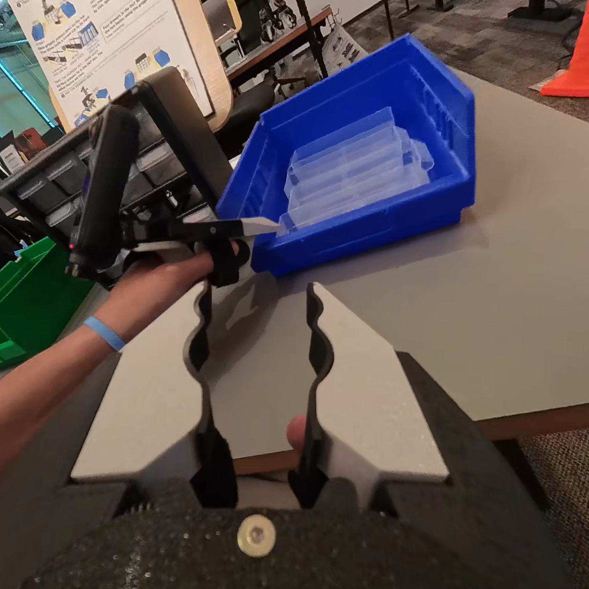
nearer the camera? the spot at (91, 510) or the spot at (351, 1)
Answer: the spot at (91, 510)
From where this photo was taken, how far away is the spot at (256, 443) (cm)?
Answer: around 22.4 cm
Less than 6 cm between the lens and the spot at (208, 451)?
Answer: no
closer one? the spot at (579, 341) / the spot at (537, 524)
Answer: the spot at (537, 524)
